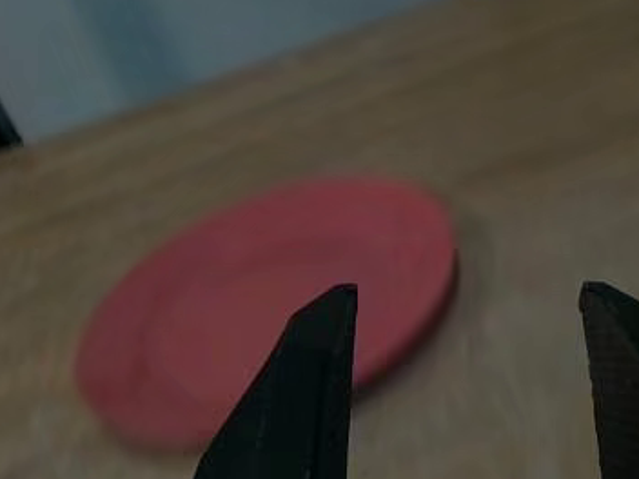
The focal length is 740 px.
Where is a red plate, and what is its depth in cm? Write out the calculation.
Location: (178, 338)
Opposite edges: (76, 379), (451, 237)
Size in pixels = √((451 − 76)² + (379 − 237)²) = 401 px
Physical size ≈ 17.7 cm
Distance from the camera = focal length × physical size / size in pixels = 740 × 17.7 / 401 = 32.7 cm
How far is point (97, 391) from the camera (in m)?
0.310
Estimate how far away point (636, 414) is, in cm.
8.1
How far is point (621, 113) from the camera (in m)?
0.399
